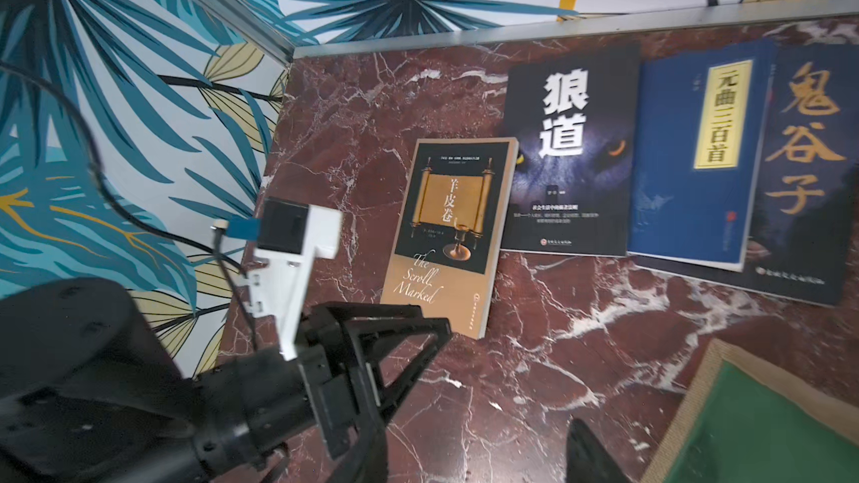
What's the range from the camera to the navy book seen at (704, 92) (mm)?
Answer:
310 mm.
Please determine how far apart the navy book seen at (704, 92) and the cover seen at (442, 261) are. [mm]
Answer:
303 mm.
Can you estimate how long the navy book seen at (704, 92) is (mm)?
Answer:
185 mm.
